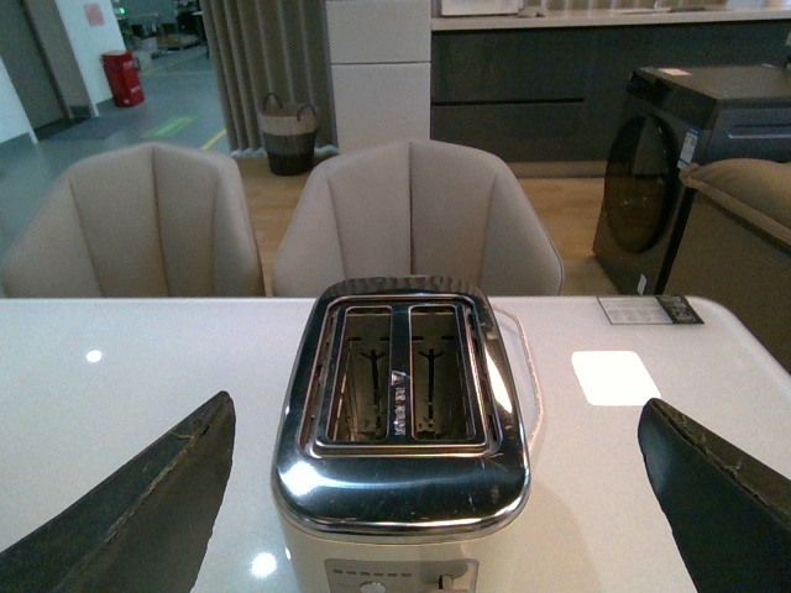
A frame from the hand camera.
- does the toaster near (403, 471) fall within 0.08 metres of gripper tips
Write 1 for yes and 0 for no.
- 0
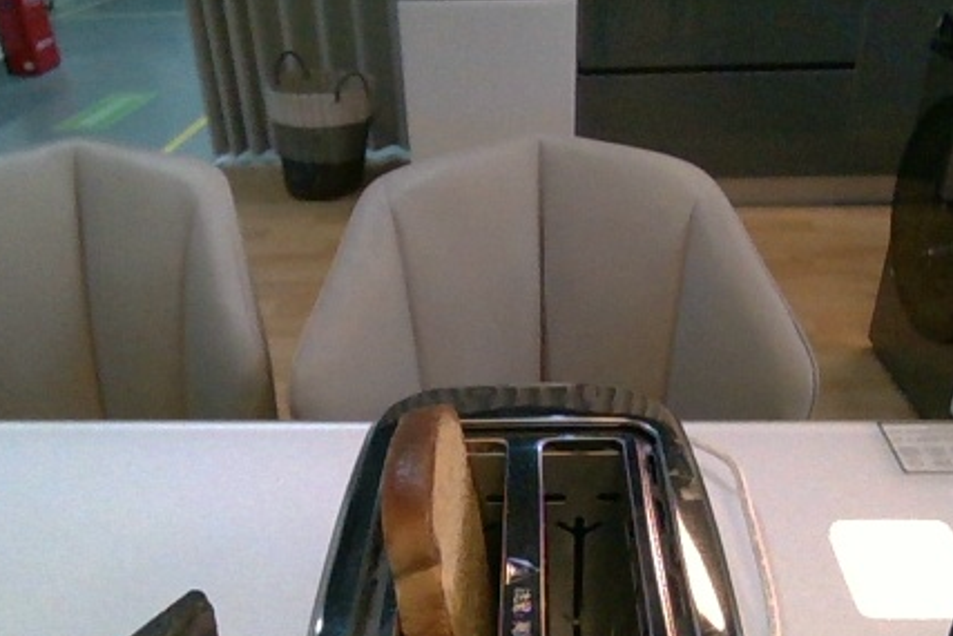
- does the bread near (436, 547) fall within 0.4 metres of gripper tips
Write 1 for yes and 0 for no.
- 1
